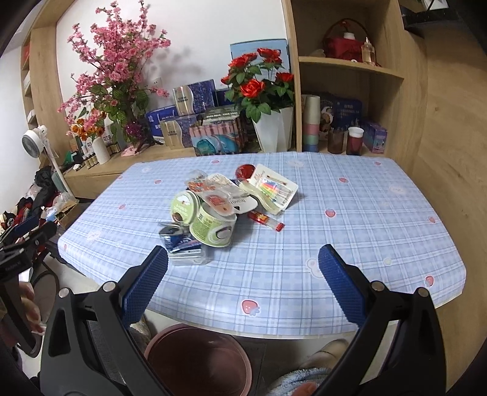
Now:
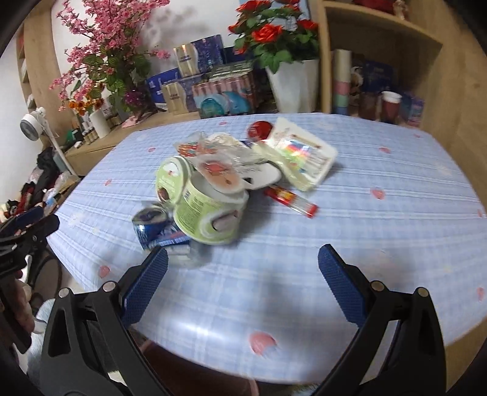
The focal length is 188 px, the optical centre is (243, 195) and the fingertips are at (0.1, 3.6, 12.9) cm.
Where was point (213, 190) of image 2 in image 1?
[216, 214]
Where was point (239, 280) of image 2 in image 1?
[233, 270]
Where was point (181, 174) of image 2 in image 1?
[192, 203]
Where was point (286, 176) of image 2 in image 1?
[262, 204]
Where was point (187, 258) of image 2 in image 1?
[199, 257]
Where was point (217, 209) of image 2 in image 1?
[219, 225]
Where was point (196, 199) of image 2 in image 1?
[207, 219]
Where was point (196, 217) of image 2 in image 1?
[206, 230]
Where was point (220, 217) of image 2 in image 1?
[221, 230]
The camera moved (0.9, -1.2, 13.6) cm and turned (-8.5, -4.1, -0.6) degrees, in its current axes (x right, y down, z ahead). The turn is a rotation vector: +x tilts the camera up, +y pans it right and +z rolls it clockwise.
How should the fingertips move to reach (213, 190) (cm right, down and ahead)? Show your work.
Same point in image 1: (216, 214)
Lens distortion: small
With the camera's turn undone = (216, 214) rotated by (8.5, 4.1, 0.6) degrees = (230, 186)
Shift in x = 230 - 213 = 17 px
Pixels from centre = 230 - 243 = -13 px
Depth = (focal length * move right - pixels from centre * move ahead) / shift = (188 * 0.9 - (-13) * 13.6) / 17 = (169.2 - (-176.8)) / 17 = 346 / 17 = 20.4 cm
Right of the camera ≈ -3.4 cm
Down from the camera ≈ -0.5 cm
Offset = (right, down, depth) - fingertips = (-3.4, -0.5, 20.4) - (0.1, 3.6, 12.9) = (-3.5, -4.1, 7.5) cm
If I closed now, would that point be between the fingertips? no
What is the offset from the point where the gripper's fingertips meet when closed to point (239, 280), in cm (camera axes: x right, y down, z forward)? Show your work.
Same point in image 1: (233, 270)
Lens distortion: small
With the camera's turn undone = (233, 270) rotated by (8.5, 4.1, 0.6) degrees = (246, 239)
Shift in y = 239 - 280 = -41 px
Pixels from centre = 239 - 195 = 44 px
Depth = (focal length * move down - pixels from centre * move ahead) / shift = (188 * (-1.2) - 44 * 13.6) / (-41) = (-225.6 - 598.4) / (-41) = -824 / (-41) = 20.1 cm
Right of the camera ≈ -0.5 cm
Down from the camera ≈ 9.7 cm
Offset = (right, down, depth) - fingertips = (-0.5, 9.7, 20.1) - (0.1, 3.6, 12.9) = (-0.6, 6.1, 7.2) cm
If I closed now, would that point be between the fingertips? no
